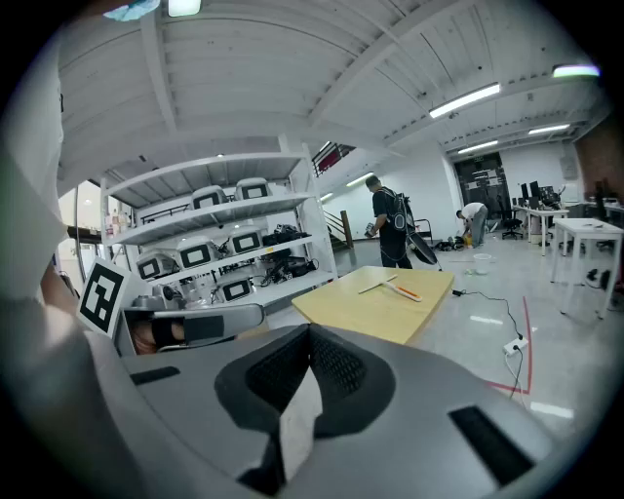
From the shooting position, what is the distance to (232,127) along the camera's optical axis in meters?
1.484

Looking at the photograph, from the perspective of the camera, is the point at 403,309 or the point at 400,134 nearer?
the point at 403,309

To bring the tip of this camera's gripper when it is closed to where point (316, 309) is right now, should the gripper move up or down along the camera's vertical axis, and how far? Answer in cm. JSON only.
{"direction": "down", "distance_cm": 19.2}

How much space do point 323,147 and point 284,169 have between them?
4.286 meters

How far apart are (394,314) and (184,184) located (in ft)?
6.306

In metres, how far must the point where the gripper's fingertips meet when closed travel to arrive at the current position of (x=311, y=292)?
0.750

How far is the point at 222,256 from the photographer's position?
1273 millimetres

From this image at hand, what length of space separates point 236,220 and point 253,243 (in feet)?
1.847

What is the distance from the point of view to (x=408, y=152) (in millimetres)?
3277

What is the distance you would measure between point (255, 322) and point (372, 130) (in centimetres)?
384.5

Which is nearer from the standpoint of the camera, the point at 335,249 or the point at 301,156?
the point at 301,156

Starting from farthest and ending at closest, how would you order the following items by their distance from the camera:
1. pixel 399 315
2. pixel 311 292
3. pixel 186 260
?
1. pixel 186 260
2. pixel 311 292
3. pixel 399 315

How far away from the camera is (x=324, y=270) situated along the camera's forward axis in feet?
5.480

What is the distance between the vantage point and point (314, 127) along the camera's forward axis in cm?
193.4

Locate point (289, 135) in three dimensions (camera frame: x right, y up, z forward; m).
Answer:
(-0.261, 1.665, 1.741)

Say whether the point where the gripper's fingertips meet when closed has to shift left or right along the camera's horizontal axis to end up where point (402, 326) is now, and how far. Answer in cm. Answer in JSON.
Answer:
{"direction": "right", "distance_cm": 28.9}

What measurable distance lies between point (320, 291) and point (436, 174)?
4527mm

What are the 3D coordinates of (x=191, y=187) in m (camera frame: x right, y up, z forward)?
(-1.247, 0.719, 1.267)

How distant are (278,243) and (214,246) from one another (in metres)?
0.613

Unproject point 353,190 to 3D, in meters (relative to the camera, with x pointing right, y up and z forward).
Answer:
(1.777, 2.487, 5.344)

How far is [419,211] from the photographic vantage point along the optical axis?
356.1 centimetres

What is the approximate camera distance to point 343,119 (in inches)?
82.10

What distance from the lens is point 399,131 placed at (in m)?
2.412

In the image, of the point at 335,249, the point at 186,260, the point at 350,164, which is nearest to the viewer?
the point at 186,260

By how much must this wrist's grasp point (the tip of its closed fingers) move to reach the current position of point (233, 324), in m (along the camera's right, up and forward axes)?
(-0.063, -0.013, 0.018)

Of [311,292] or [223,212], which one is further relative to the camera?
[223,212]

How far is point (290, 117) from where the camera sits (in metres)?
1.787
